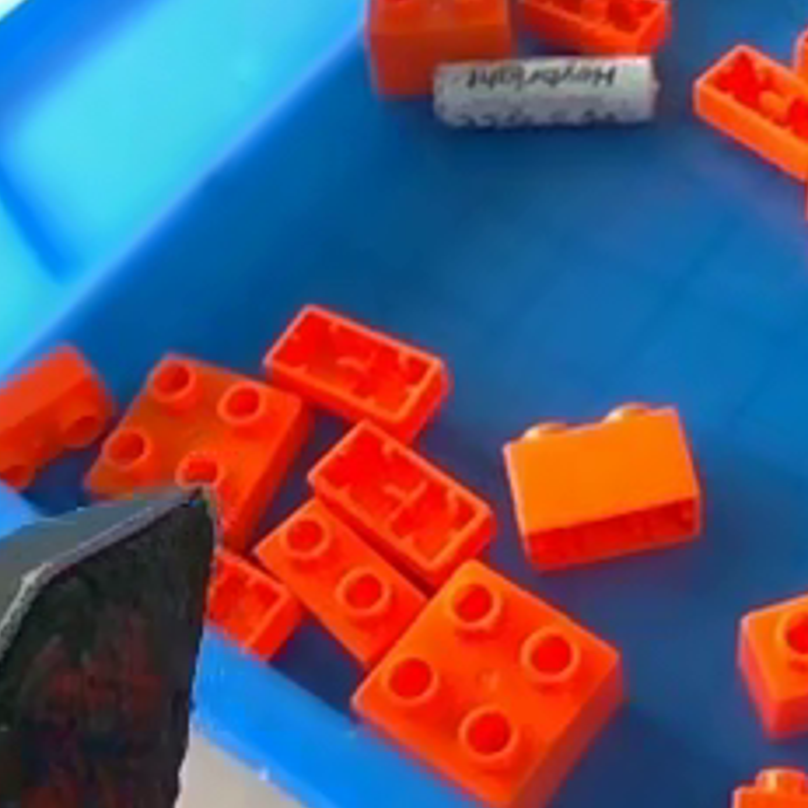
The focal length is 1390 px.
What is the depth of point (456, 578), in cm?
21.4
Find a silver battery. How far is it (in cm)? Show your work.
Location: (568, 85)
Edges: (434, 96), (655, 88)
Size in the image = sqrt((655 - 434)**2 + (96 - 88)**2) = 221 px
Physical size ~ 4.5 cm
Depth = focal length * physical size / size in the image = 1390 * 4.5 / 221 = 28.3 cm
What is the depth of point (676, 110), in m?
0.283
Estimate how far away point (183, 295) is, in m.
0.269
